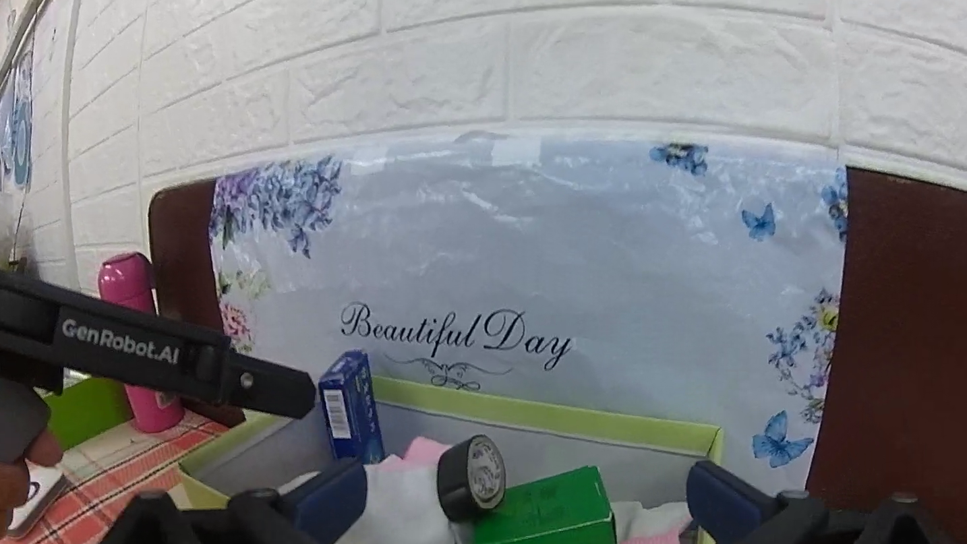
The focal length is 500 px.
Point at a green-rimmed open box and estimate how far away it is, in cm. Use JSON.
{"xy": [564, 417], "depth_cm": 30.6}
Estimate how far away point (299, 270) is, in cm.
35.7
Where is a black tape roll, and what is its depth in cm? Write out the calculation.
Pixel: (473, 477)
Edges: (454, 446), (487, 514)
Size in pixels = sqrt((487 - 454)^2 + (514 - 446)^2) = 76 px
Actual size ≈ 3.7 cm
Depth = focal length * actual size / size in pixels = 500 * 3.7 / 76 = 24.3 cm
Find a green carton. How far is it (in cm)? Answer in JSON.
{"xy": [543, 520], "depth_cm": 21.8}
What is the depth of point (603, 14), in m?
0.25
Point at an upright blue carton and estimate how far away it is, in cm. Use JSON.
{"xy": [348, 407], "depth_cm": 31.1}
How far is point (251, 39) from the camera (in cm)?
34.4
